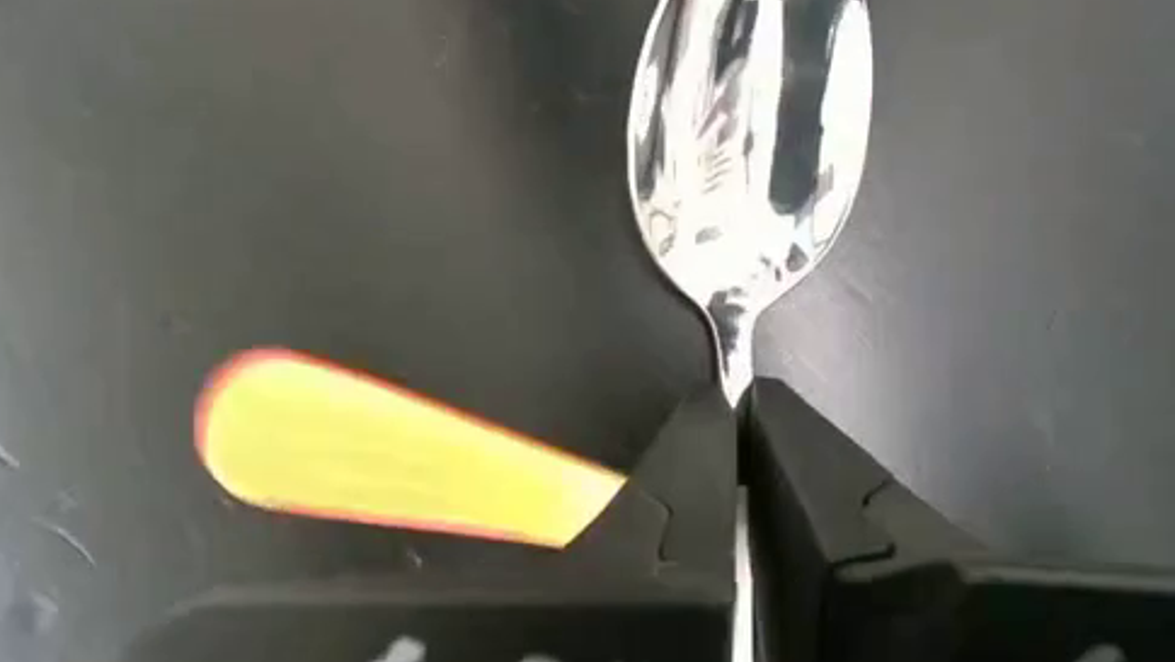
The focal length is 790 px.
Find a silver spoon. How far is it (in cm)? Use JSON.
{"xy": [749, 107], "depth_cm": 10.7}
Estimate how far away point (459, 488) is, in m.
0.104
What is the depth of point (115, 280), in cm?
10.5
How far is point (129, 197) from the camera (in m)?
0.106
